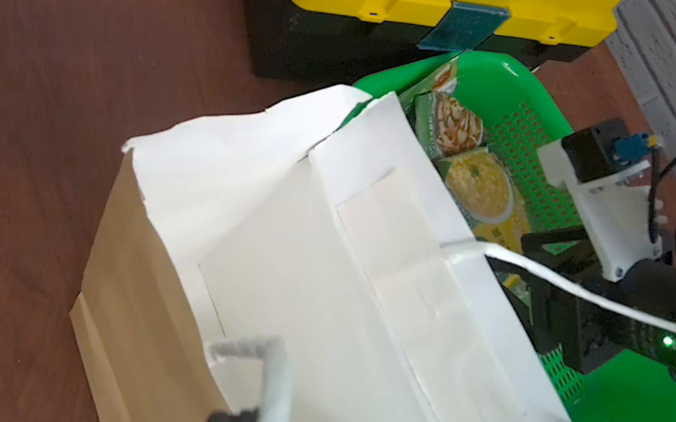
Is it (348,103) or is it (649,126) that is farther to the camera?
(649,126)

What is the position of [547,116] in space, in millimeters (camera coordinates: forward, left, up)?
(563, -211, 96)

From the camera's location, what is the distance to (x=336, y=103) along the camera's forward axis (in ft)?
0.847

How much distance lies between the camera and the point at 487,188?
0.560 m

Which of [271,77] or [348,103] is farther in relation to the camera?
[271,77]

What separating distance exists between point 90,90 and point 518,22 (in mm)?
409

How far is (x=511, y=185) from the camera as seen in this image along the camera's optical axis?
57.7 cm

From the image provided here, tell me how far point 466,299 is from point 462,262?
0.61 inches

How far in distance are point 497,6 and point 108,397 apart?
0.443m

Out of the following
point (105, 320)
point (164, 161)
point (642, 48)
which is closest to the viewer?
point (164, 161)

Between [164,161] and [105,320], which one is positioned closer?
[164,161]

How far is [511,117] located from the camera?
1.908ft

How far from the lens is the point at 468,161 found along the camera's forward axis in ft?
1.839

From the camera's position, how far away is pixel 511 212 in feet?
1.855

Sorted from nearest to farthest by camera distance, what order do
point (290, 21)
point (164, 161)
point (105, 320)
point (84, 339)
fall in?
point (164, 161) → point (105, 320) → point (84, 339) → point (290, 21)

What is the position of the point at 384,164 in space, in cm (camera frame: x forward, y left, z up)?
(26.7, -2.2, 2.4)

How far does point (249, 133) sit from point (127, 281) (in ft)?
0.296

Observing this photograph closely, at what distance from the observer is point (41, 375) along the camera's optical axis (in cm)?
35.5

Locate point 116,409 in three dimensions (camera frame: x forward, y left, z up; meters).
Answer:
(0.329, 0.147, -0.120)

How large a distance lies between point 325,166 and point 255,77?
0.952 ft

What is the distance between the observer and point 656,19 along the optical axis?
806 mm

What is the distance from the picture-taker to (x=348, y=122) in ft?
0.887
